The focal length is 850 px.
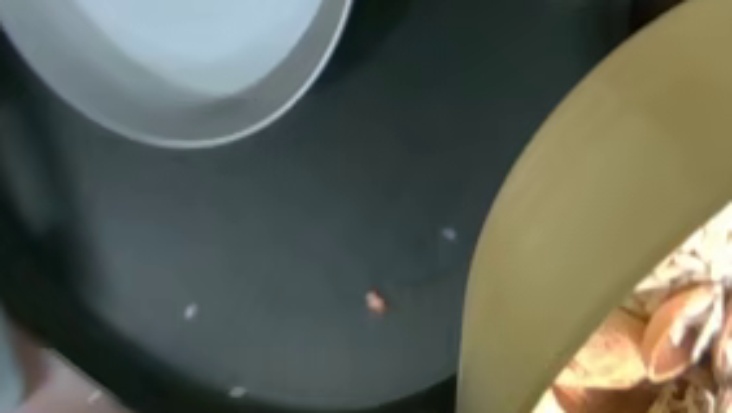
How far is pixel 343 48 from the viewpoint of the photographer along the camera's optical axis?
325 mm

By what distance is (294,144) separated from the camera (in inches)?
13.89

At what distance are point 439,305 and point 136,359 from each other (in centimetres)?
17.4

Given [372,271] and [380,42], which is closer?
[380,42]

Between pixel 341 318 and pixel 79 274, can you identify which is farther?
pixel 79 274

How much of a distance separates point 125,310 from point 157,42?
0.465 feet

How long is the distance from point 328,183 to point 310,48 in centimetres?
5.8

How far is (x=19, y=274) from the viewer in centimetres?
44.9

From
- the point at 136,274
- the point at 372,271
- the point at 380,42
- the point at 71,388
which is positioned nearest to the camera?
the point at 380,42

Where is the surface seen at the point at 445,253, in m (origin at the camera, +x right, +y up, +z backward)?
(0.032, -0.018, -0.338)

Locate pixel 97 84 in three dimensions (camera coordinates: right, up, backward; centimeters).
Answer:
(-11.3, 5.3, -36.9)

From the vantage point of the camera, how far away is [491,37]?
296mm

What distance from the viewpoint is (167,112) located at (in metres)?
0.362

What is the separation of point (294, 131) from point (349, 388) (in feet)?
0.389

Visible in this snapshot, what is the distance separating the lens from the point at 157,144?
359mm

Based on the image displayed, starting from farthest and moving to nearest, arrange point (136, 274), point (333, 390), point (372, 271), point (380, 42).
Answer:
point (136, 274) > point (333, 390) > point (372, 271) > point (380, 42)

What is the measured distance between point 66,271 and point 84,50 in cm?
12.6

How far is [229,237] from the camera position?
38.7 cm

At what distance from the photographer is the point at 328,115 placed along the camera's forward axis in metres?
0.340

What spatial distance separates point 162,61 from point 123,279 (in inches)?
4.68

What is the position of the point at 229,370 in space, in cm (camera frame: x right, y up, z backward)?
(-6.3, -7.7, -41.5)

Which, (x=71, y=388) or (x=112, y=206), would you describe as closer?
(x=112, y=206)

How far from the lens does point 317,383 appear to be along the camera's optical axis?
392mm
